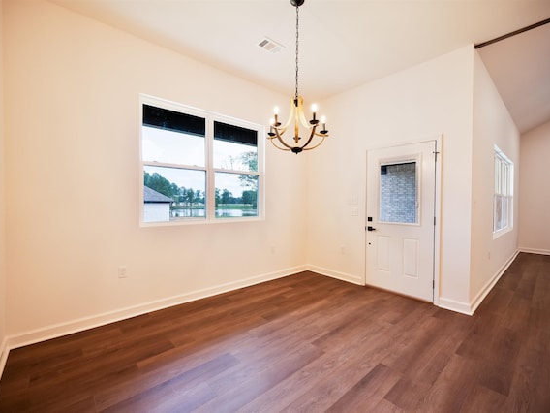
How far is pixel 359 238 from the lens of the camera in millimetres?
4198

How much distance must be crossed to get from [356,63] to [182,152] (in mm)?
2702

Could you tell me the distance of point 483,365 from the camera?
2.12 metres

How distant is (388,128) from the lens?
3.85 m

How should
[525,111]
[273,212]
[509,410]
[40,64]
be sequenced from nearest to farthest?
[509,410]
[40,64]
[273,212]
[525,111]

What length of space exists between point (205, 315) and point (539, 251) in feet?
28.7

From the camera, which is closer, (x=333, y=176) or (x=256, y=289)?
(x=256, y=289)

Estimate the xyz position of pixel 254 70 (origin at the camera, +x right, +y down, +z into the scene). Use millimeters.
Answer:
(-313, -1994, 3636)

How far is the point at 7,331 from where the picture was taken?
2.16 metres

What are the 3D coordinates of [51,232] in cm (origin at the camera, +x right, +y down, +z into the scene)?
(-219, 25, 235)

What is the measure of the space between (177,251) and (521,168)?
9071 millimetres

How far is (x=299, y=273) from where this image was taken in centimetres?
469

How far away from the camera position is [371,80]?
4.01 metres

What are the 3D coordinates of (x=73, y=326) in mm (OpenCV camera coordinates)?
(-2061, 1218, 2453)

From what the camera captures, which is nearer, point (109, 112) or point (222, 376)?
point (222, 376)

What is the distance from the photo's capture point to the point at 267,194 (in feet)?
14.0

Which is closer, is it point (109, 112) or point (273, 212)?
point (109, 112)

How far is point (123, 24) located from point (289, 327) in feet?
12.4

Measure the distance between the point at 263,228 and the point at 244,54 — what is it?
8.35 feet

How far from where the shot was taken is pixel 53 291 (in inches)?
93.1

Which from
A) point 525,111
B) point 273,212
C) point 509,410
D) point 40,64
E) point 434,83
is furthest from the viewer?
point 525,111

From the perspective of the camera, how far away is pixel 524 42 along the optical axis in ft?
10.3

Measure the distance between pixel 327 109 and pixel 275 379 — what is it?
14.1 ft
